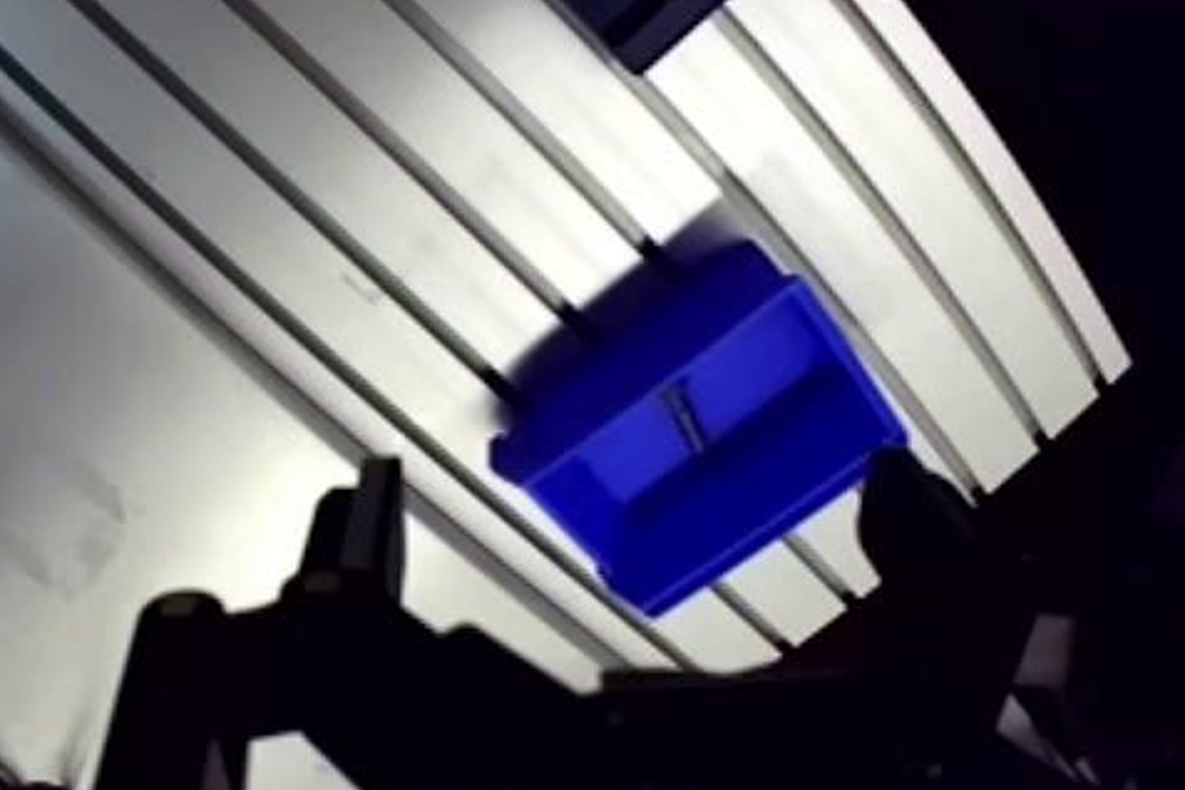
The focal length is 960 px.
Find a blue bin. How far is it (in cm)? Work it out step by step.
Location: (716, 421)
Endpoints: (620, 337), (773, 539)
Span in pixels = √((773 − 620)² + (539 − 337)²) = 253 px
Actual span ≈ 12.0 cm
Distance = focal length × actual span ÷ span in pixels = 960 × 12.0 ÷ 253 = 45.5 cm
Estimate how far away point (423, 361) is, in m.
0.473
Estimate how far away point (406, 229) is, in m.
0.445
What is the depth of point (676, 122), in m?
0.430
